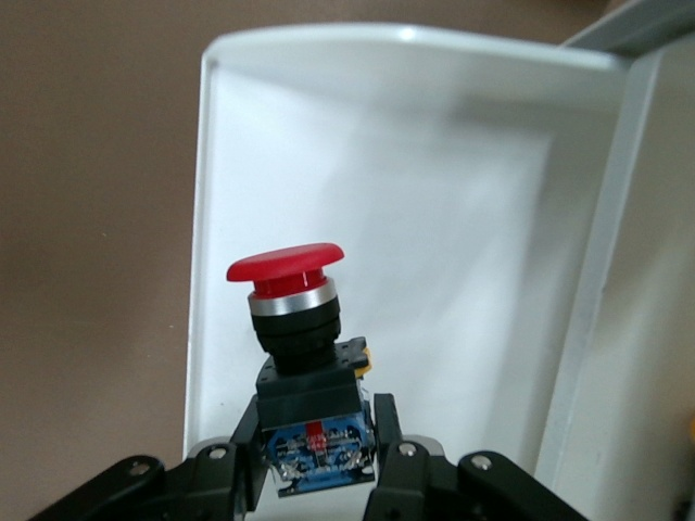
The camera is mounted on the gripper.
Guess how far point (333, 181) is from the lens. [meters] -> 0.209
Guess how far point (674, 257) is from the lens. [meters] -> 0.207
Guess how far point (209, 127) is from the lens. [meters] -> 0.195
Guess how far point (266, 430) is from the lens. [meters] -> 0.133
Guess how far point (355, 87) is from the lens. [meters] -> 0.206
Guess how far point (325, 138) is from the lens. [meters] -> 0.206
